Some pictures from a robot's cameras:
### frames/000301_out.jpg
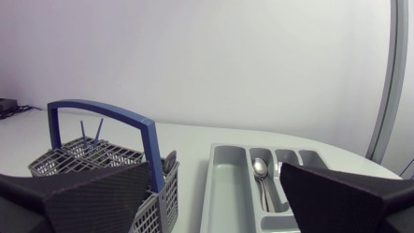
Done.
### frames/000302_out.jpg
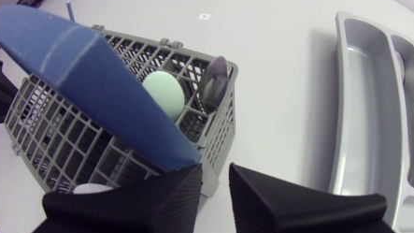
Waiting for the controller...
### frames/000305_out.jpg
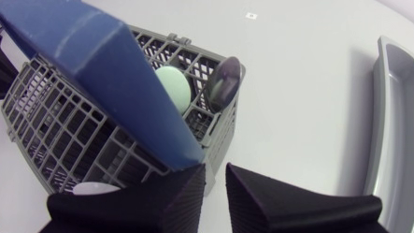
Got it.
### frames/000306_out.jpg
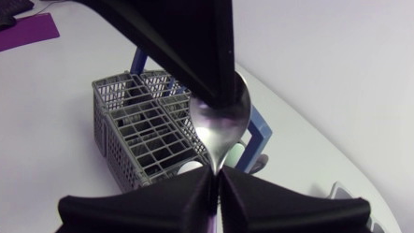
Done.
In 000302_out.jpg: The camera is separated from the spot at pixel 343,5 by 12.7 inches.
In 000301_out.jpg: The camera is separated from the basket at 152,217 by 9.4 inches.
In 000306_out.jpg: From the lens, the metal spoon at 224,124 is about 3.7 inches away.
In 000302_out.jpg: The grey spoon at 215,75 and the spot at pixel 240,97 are 5.4 inches apart.
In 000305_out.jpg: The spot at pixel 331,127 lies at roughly 9.3 inches from the camera.
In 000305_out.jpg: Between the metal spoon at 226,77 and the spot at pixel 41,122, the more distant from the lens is the spot at pixel 41,122.
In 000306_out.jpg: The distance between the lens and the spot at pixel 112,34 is 24.5 inches.
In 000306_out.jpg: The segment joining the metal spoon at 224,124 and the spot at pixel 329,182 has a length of 20.8 inches.
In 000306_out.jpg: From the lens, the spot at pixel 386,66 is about 17.9 inches away.
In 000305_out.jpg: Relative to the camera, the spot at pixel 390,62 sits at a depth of 9.4 inches.
